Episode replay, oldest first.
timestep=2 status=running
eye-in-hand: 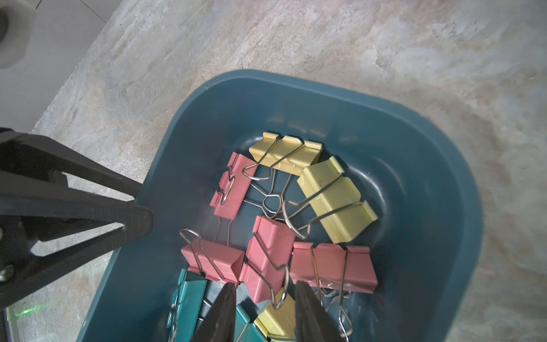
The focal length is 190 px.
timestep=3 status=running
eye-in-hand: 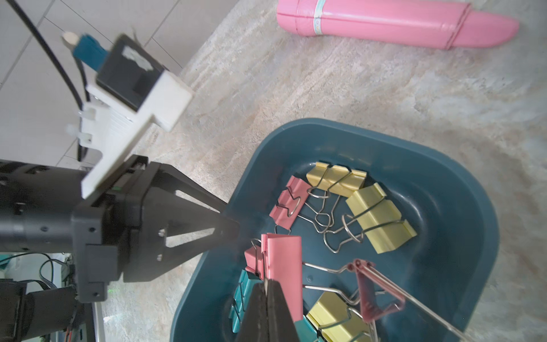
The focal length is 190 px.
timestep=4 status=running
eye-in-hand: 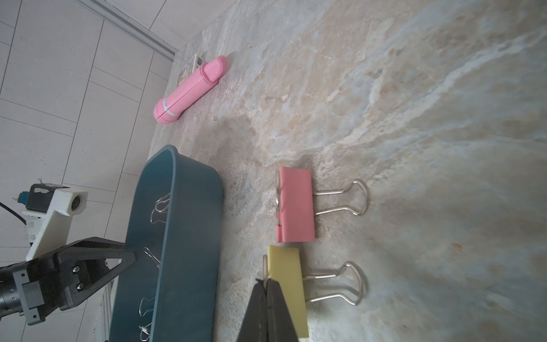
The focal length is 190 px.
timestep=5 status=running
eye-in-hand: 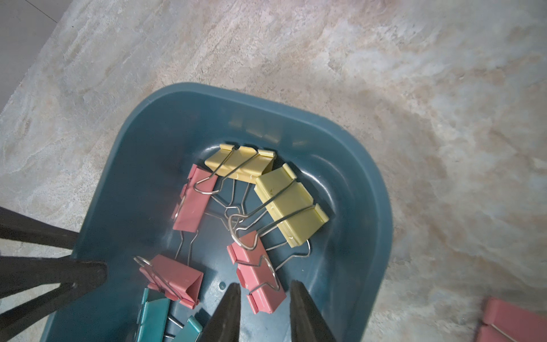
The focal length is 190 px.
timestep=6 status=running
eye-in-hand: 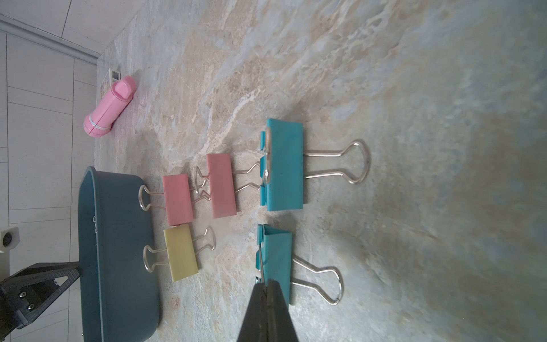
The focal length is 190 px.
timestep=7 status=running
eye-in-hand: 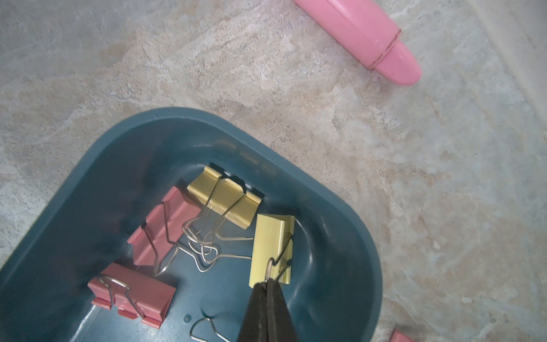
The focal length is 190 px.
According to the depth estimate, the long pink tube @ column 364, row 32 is 15.4 centimetres from the camera.
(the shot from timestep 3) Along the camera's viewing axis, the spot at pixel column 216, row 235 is 16.9 centimetres out.
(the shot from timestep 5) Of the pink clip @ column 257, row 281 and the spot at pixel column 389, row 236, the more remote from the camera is the pink clip @ column 257, row 281.
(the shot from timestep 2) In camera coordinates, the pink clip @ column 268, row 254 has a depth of 13.3 centimetres.
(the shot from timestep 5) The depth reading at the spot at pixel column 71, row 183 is 23.4 centimetres.
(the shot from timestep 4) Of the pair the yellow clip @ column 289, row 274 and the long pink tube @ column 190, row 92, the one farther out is the long pink tube.
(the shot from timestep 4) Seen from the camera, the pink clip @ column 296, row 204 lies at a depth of 13.7 centimetres.
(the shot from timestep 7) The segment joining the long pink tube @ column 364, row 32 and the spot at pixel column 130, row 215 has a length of 21.9 centimetres.
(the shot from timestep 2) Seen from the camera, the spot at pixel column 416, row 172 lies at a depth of 9.1 centimetres.
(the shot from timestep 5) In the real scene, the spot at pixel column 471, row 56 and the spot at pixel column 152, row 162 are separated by 23.4 centimetres, point to point.
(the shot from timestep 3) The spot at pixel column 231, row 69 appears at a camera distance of 32.3 centimetres.
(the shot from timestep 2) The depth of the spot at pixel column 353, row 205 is 12.6 centimetres.
